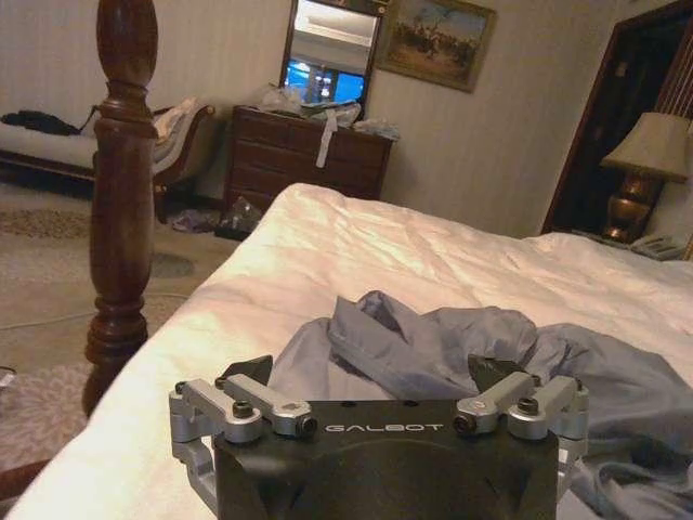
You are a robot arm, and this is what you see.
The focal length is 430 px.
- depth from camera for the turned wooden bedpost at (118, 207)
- 26.3 in
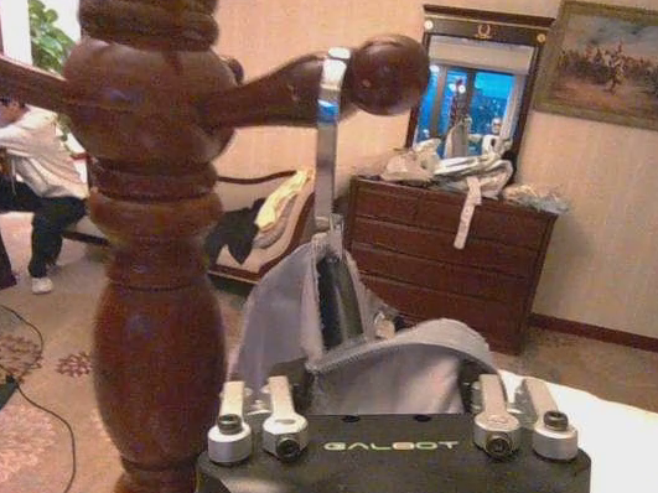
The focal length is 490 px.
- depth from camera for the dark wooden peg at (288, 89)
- 8.2 in
